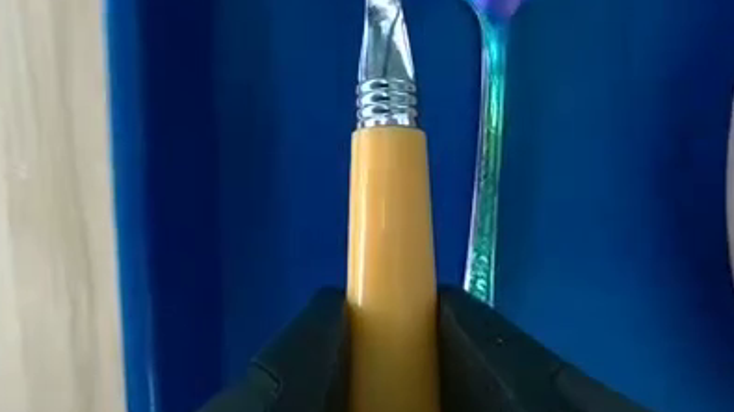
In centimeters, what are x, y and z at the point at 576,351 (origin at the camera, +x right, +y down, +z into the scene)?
(5.9, 4.1, 17.1)

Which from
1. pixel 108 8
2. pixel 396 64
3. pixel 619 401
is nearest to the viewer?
pixel 619 401

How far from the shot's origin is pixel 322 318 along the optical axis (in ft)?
0.290

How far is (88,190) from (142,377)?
5.7 cm

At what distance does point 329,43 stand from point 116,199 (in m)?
0.069

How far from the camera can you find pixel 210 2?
6.27 inches

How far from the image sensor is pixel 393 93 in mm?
104

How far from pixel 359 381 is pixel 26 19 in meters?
0.144

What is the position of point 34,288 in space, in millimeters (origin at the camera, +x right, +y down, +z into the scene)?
(-101, 25, 177)

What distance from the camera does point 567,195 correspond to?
0.544 feet

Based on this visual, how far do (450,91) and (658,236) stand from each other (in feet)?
0.227

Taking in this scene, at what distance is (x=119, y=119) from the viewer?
5.79 inches

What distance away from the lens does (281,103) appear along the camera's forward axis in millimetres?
164

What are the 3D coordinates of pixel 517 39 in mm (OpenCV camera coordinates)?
(39, -44, 160)

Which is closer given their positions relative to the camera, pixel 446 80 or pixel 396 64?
pixel 396 64

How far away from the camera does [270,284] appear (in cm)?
17.1

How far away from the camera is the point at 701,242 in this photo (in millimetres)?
166

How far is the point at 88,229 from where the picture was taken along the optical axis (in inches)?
6.83

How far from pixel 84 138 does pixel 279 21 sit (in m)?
0.066

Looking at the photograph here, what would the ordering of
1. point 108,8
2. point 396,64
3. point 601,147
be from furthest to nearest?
point 601,147
point 108,8
point 396,64

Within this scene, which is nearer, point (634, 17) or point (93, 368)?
point (634, 17)

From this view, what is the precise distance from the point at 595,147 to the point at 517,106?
0.024 meters
